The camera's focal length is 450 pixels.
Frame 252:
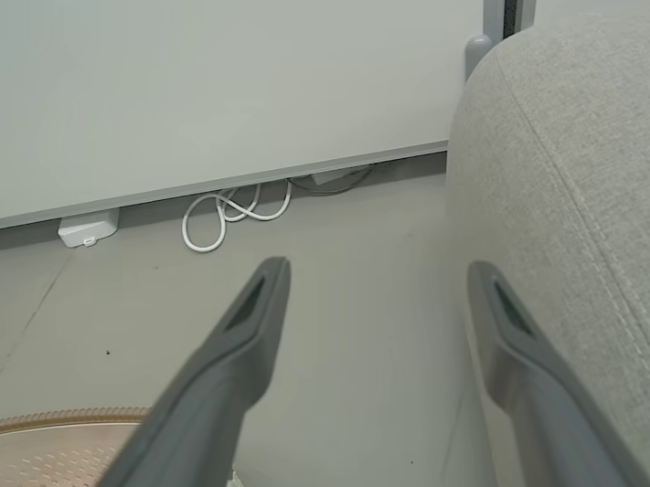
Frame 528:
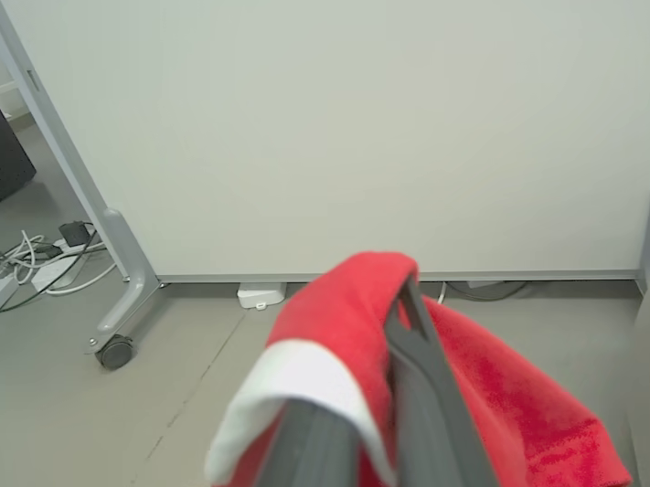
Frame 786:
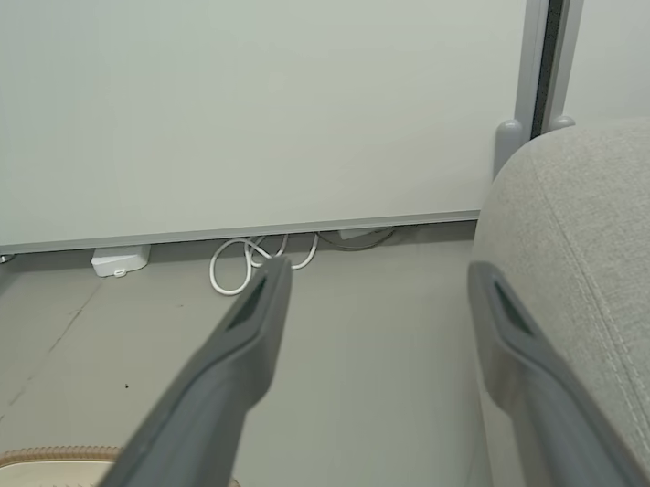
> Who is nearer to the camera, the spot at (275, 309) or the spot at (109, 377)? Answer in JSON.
{"answer": "spot at (275, 309)"}
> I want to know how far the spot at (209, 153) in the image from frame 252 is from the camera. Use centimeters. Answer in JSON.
{"answer_cm": 74.0}
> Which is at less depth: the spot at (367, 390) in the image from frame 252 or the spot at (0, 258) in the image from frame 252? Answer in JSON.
{"answer": "spot at (367, 390) in the image from frame 252"}
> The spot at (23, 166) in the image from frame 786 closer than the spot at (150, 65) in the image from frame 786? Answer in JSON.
{"answer": false}
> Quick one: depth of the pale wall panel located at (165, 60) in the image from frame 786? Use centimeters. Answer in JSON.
{"answer_cm": 64.4}
